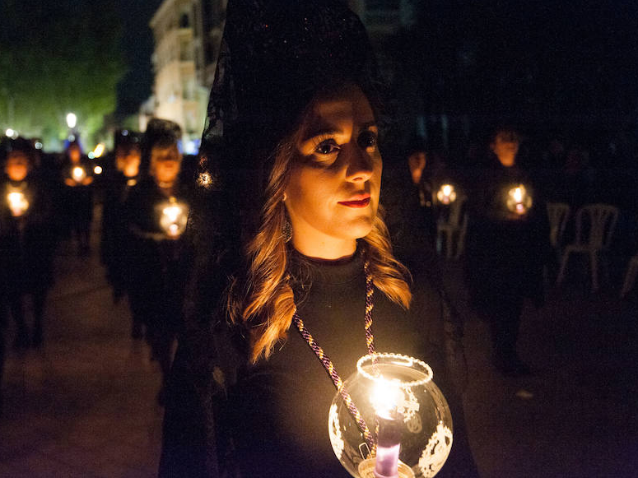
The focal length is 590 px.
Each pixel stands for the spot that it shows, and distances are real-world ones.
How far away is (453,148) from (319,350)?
1529 centimetres

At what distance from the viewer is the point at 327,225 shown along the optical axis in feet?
5.29

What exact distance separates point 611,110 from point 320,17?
41.3 feet

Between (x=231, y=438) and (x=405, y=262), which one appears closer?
(x=231, y=438)

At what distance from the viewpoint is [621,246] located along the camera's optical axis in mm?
10336

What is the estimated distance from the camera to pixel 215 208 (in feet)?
6.00

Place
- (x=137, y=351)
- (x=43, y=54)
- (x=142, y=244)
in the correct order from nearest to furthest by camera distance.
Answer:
(x=142, y=244)
(x=137, y=351)
(x=43, y=54)

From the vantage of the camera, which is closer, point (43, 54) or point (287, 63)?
point (287, 63)

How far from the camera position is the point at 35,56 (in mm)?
42805

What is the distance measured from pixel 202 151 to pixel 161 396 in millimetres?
3690

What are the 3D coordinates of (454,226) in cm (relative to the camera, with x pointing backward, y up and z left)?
(-1094, 23, -251)

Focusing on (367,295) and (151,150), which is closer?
(367,295)

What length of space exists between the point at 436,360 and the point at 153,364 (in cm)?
468

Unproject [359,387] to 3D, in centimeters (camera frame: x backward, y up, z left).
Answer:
(-123, -31, -8)

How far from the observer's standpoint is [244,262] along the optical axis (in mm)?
1739

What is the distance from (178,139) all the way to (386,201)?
4.73 m

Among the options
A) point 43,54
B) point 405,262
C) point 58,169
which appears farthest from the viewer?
point 43,54

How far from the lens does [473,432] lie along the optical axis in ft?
14.5

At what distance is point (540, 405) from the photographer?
4.87 metres

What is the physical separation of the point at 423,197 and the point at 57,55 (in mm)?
44185

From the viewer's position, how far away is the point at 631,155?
11690 mm

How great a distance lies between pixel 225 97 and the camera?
1730 millimetres

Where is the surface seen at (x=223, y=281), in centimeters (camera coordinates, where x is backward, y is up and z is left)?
(-171, -13, 28)
